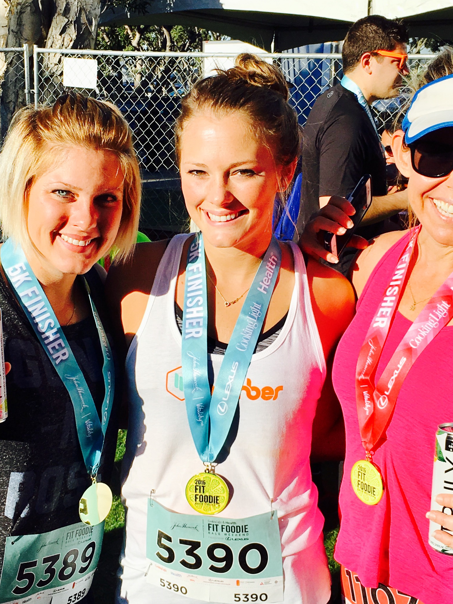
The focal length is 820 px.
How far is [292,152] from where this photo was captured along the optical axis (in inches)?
84.1

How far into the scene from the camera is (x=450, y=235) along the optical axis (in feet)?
6.02

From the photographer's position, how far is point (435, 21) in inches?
484

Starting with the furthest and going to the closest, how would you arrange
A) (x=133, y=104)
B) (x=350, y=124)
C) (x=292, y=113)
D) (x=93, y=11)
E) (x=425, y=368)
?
1. (x=133, y=104)
2. (x=93, y=11)
3. (x=350, y=124)
4. (x=292, y=113)
5. (x=425, y=368)

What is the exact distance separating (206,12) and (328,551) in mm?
9421

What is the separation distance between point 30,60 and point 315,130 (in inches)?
218

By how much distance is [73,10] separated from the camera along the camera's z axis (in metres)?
9.57

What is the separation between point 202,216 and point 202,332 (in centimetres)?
29

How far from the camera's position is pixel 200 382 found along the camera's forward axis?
6.26ft

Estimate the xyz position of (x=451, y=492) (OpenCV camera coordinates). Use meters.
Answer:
(0.41, 0.34, 1.49)

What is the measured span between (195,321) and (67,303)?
1.06 feet

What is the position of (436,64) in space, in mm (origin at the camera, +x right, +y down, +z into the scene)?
(527, -596, 2047)

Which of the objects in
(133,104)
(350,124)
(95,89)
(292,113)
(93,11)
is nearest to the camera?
(292,113)

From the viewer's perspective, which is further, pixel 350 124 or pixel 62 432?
pixel 350 124

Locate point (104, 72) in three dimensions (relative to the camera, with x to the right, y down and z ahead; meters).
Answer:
(-1.48, -2.78, 9.80)

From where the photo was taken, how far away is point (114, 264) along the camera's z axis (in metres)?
2.21

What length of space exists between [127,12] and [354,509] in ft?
35.4

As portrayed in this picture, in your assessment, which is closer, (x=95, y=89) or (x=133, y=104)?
(x=95, y=89)

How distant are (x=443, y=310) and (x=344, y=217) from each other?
0.53 metres

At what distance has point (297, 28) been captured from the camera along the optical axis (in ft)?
47.7

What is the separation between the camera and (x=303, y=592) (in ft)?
6.39

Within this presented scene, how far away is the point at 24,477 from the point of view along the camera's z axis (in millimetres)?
1845

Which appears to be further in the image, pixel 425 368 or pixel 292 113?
pixel 292 113
